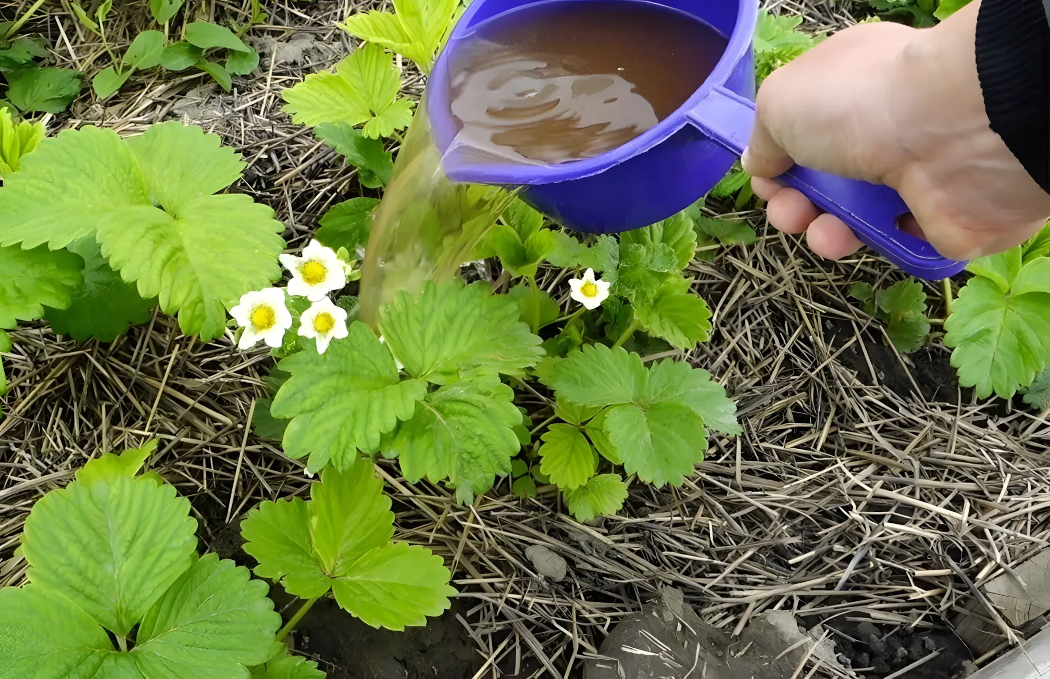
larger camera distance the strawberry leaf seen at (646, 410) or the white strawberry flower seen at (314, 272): strawberry leaf
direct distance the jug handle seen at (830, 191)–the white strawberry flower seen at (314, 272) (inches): 9.5
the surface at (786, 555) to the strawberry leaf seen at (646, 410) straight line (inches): 5.4
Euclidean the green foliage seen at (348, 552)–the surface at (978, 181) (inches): 12.7
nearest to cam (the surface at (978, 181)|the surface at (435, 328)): surface at (978, 181)
